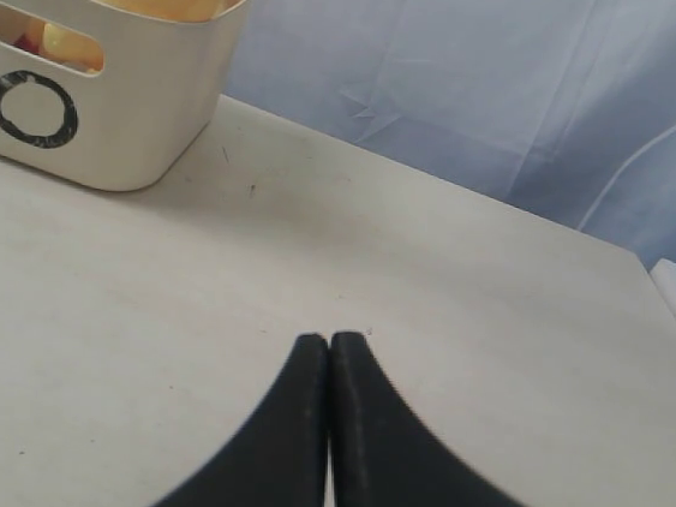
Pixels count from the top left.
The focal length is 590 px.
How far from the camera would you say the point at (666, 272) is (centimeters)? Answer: It's roughly 67 centimeters from the lens.
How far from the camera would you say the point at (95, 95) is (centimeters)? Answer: It's roughly 40 centimeters from the lens.
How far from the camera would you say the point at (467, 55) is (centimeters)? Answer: It's roughly 73 centimeters from the lens.
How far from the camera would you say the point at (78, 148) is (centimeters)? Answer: It's roughly 42 centimeters from the lens.
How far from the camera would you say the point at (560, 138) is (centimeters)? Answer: It's roughly 77 centimeters from the lens.
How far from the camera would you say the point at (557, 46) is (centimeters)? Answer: It's roughly 71 centimeters from the lens.
